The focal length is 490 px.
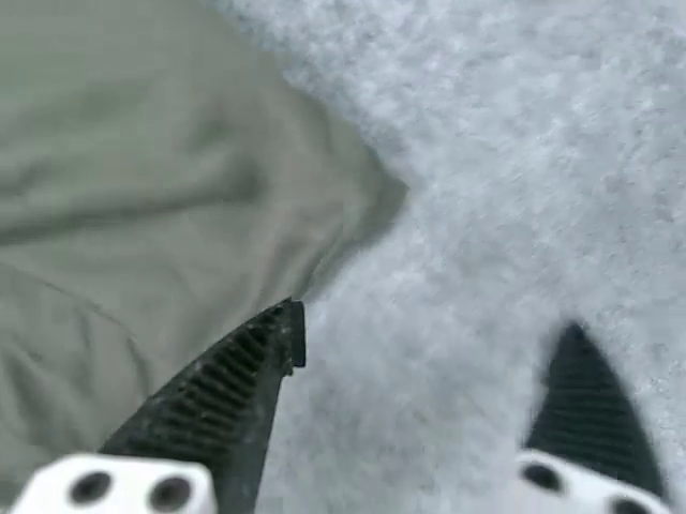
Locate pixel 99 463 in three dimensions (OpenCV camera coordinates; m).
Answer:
(-0.036, 0.033, 0.075)

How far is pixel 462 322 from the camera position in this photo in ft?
0.699

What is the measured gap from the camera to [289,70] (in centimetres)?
16.6

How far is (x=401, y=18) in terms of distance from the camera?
0.532 ft

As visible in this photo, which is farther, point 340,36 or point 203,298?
point 203,298

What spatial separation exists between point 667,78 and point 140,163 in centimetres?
19.5

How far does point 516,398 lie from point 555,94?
0.459ft

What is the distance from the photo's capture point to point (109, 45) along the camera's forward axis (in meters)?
0.159

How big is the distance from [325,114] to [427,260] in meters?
0.072

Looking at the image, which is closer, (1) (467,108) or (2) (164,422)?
(2) (164,422)

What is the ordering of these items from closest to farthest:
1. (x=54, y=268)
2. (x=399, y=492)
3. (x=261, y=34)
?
(x=261, y=34)
(x=54, y=268)
(x=399, y=492)

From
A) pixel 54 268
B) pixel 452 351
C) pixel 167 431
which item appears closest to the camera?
pixel 167 431

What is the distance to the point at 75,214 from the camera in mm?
179

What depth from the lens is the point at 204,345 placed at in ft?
0.674

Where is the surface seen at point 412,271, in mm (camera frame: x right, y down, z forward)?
(31, 9, 201)

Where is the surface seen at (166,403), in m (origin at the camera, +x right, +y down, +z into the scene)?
(-0.032, 0.029, 0.091)

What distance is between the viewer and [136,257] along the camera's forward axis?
0.188 m

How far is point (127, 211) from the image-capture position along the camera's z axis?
18.0 centimetres

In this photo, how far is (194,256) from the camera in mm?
189

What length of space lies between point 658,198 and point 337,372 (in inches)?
6.00

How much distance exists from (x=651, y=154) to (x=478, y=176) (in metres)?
0.069

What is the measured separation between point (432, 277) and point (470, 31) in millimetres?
93

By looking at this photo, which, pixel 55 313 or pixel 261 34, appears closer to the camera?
pixel 261 34
